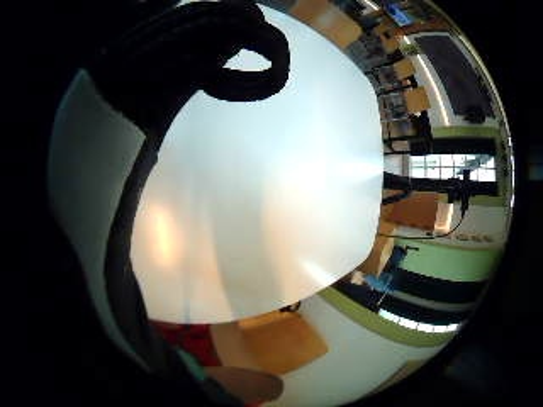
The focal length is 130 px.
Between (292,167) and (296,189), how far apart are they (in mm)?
37

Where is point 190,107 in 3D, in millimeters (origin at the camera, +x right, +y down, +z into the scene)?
(-112, -117, 126)

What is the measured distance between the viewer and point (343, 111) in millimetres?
253

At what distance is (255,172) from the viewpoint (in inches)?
7.02

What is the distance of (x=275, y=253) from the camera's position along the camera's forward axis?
0.684ft

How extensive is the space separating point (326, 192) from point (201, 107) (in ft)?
0.839

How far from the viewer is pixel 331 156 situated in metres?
0.242

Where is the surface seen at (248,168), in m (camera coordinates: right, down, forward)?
(-0.037, -0.038, 0.173)

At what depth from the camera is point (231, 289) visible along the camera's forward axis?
0.180m

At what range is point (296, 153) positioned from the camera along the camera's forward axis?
20.4 centimetres

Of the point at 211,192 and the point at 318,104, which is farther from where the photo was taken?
the point at 318,104

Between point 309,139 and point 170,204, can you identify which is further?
point 309,139

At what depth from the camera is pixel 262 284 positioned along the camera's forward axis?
206 mm

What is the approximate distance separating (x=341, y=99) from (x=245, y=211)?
349 millimetres

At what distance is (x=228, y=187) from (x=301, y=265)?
0.205 m

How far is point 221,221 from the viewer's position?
0.164 meters

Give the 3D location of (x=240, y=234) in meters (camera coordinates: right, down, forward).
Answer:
(-0.052, 0.057, 0.179)

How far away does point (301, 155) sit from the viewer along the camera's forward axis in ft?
0.687

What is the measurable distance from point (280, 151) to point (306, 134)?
6.3 cm

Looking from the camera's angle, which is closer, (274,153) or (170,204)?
(170,204)

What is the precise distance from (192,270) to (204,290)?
0.046 m
